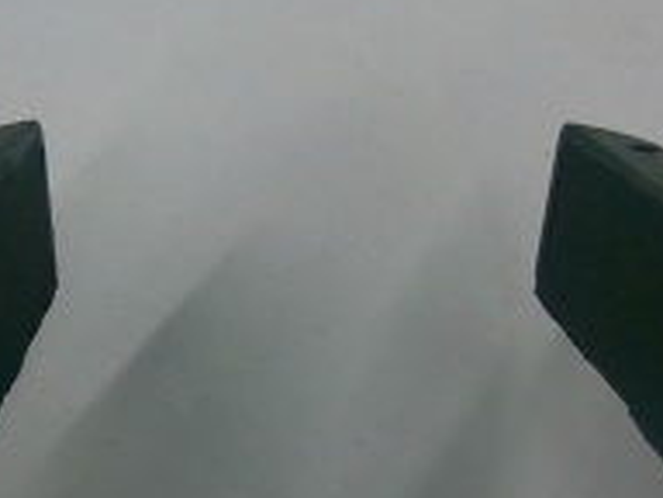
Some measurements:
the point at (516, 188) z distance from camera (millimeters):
134
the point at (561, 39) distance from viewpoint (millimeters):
150
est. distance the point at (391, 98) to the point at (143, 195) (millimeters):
50
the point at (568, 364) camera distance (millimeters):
120
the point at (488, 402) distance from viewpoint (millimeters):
117
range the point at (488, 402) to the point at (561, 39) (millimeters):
75
